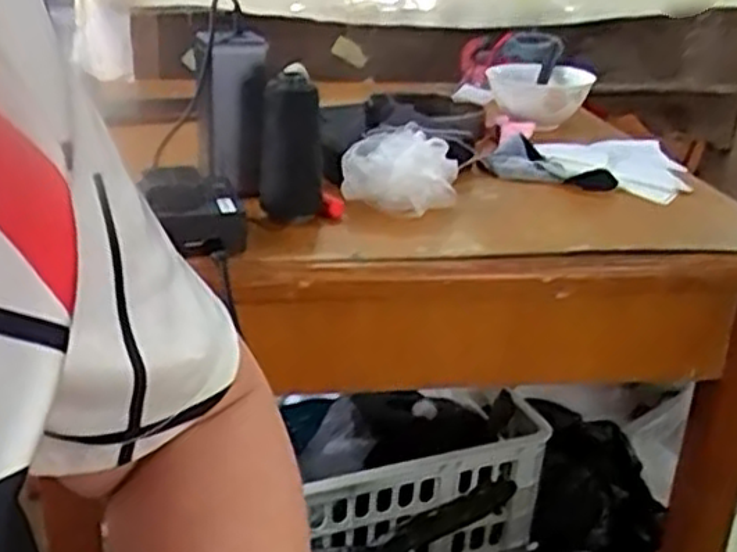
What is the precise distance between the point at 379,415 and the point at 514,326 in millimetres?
398

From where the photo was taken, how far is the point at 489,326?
2.120ft

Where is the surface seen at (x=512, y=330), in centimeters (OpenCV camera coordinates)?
(10.8, 4.1, 64.7)

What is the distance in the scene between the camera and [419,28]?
1.155 metres

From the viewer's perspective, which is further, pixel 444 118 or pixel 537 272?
pixel 444 118

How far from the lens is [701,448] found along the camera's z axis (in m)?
0.760

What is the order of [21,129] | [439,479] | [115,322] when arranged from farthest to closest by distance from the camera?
[439,479], [115,322], [21,129]

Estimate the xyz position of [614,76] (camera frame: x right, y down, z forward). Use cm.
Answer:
(38.4, -31.1, 134.9)

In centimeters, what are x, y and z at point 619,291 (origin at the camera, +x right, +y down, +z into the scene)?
(18.2, 1.2, 62.5)

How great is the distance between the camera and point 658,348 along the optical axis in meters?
0.643

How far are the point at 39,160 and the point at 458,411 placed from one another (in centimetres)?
89.5

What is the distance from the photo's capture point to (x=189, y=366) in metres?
0.324

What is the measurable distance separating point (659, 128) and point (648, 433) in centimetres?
45.6

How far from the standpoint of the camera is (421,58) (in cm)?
116.7

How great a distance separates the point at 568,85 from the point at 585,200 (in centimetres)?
25.7

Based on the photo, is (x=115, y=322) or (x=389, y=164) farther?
(x=389, y=164)

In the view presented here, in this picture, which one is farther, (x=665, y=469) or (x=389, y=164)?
(x=665, y=469)

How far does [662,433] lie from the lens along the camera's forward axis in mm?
1283

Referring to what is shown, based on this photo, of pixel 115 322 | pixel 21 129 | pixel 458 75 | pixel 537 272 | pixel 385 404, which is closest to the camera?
pixel 21 129

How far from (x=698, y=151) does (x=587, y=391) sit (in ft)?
1.424

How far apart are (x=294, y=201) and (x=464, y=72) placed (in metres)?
0.565

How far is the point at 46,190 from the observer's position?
0.228 metres

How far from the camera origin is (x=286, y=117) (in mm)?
645
